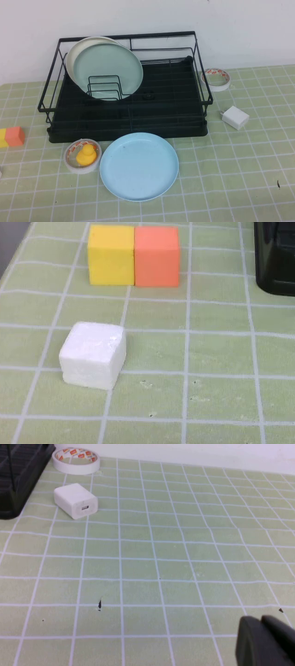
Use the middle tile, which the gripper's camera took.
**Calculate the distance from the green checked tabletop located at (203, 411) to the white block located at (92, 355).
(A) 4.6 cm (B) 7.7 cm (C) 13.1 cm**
(B) 7.7 cm

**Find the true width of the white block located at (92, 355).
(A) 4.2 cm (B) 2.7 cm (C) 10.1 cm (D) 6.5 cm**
(A) 4.2 cm

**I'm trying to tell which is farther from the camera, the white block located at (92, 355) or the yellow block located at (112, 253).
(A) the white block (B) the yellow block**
(B) the yellow block

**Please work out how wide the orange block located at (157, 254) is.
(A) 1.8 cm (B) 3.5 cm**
(B) 3.5 cm

